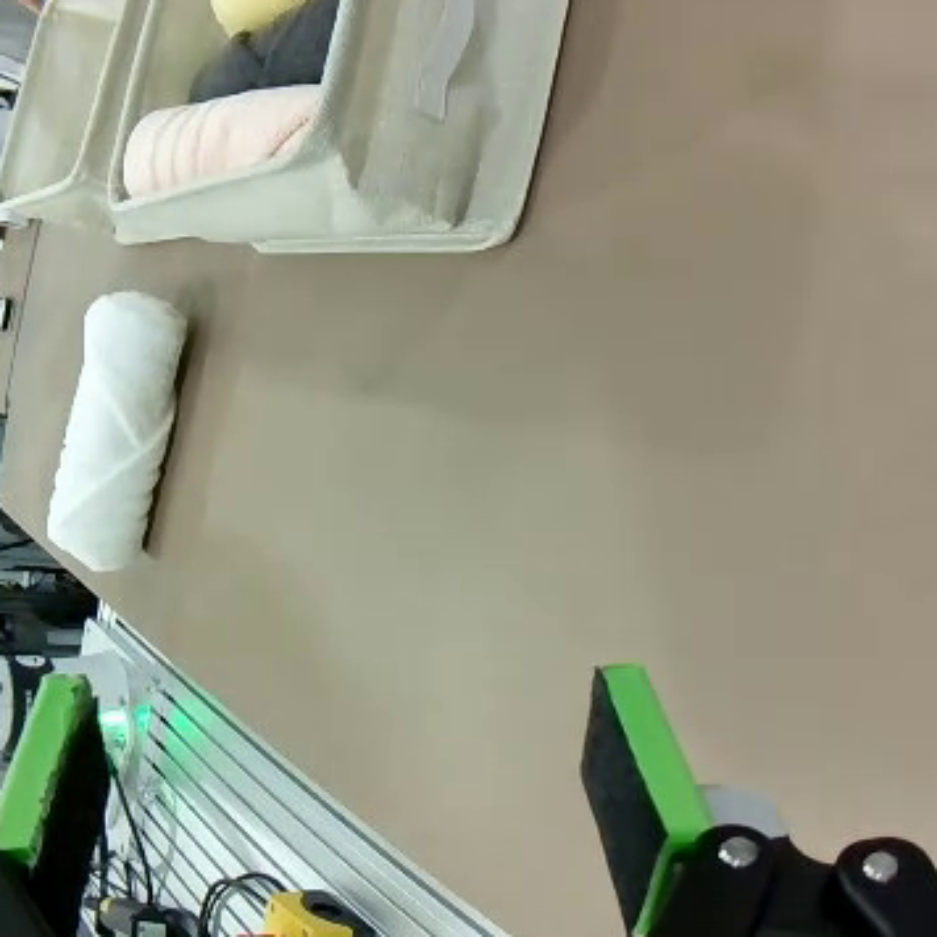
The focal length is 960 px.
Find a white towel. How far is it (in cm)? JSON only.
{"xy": [119, 427], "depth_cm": 71.0}
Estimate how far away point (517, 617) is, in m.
0.42
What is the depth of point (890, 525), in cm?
28.7
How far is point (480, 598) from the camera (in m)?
0.45
